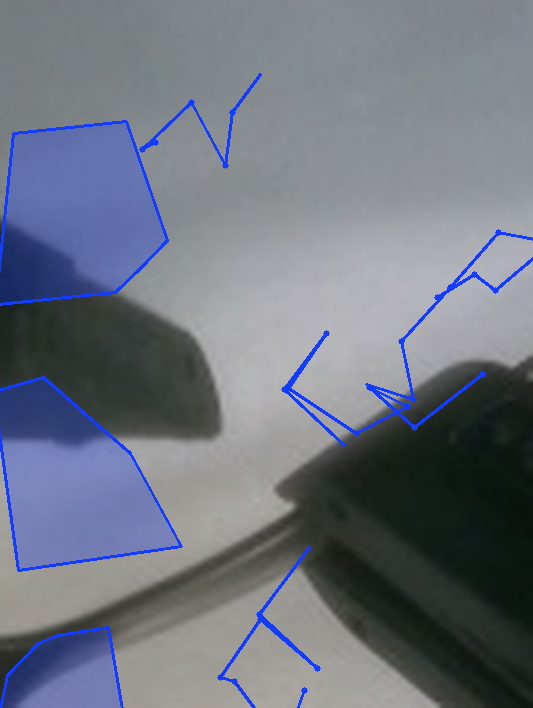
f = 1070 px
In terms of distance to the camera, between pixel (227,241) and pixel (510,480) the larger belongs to pixel (227,241).
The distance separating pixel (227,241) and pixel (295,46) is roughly 0.030 m.
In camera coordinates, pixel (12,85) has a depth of 0.153 m.
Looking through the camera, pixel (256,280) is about 0.177 m away.
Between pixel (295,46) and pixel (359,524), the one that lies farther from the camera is pixel (295,46).
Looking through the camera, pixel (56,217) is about 0.160 m away.
